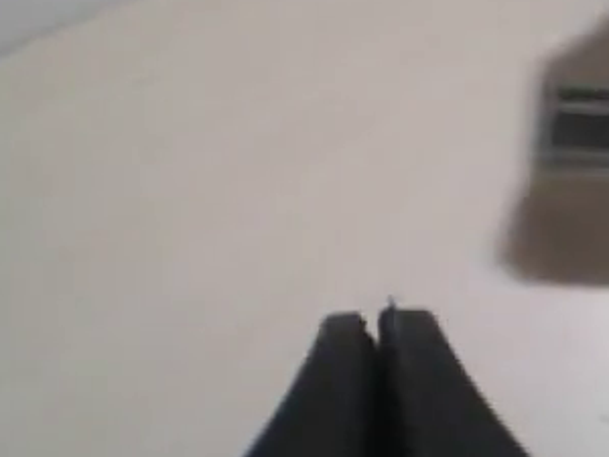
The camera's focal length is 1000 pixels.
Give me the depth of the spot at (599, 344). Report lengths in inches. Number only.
15.9
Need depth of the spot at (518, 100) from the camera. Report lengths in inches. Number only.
20.9
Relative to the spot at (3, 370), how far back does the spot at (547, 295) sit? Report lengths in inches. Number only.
2.4
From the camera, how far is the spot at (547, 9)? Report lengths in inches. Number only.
24.2
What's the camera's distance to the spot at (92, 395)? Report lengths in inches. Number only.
14.0
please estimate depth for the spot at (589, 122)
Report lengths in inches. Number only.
20.5
